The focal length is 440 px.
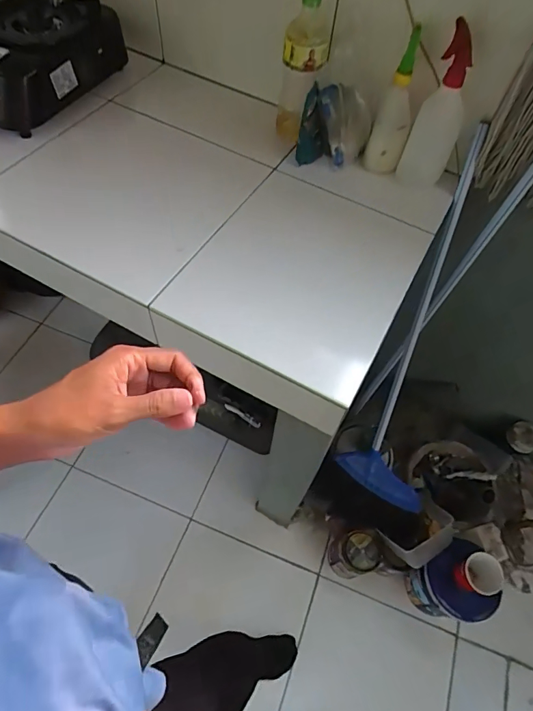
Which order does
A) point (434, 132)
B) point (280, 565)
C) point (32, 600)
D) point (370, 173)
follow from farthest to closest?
point (280, 565) > point (370, 173) > point (434, 132) > point (32, 600)

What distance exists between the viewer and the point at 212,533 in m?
1.28

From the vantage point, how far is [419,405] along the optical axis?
4.840ft

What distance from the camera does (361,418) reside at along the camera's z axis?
4.259 feet

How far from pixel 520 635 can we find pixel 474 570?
0.44m

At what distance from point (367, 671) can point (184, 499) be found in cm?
65.7

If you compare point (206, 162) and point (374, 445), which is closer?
point (206, 162)

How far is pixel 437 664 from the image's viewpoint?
1.09 meters

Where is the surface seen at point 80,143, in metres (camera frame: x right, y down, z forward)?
(-0.402, -0.459, 0.955)

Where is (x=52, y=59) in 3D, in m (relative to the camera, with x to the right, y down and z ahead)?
(-0.413, -0.571, 0.851)

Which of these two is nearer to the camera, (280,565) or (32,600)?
(32,600)

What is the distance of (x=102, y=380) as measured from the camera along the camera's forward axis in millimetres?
324

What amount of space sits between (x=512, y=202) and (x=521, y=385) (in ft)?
2.29

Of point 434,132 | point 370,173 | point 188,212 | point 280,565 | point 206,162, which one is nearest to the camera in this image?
point 434,132

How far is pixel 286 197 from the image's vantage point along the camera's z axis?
84.3 centimetres

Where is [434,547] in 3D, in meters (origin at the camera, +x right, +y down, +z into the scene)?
(0.412, 0.470, 1.080)

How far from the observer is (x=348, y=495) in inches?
48.02

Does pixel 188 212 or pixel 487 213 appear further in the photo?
pixel 188 212

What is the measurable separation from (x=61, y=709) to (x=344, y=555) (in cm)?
96.4

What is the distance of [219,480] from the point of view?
135.9cm

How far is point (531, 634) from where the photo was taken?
48.91 inches

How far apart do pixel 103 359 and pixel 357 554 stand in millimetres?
1047

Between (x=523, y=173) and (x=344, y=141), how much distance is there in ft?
1.06
